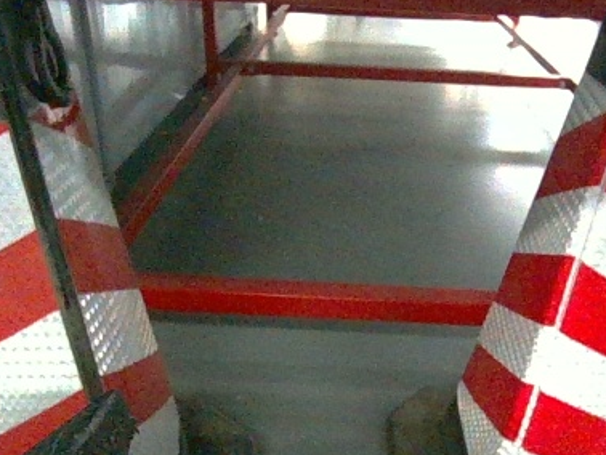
### At what distance from the camera does pixel <26, 149> appear? In centimetres, please. Digits only.
44.0

### Calculate the distance from pixel <494, 329> to pixel <133, 342>. In centimetres, please. Digits only.
35.9

### From the camera, how far is pixel <69, 359>? In centimetres, please. Digits only.
47.2

### Work out how far pixel <561, 273> is from the camera's viewpoint. In centimetres, please. Digits only.
52.7

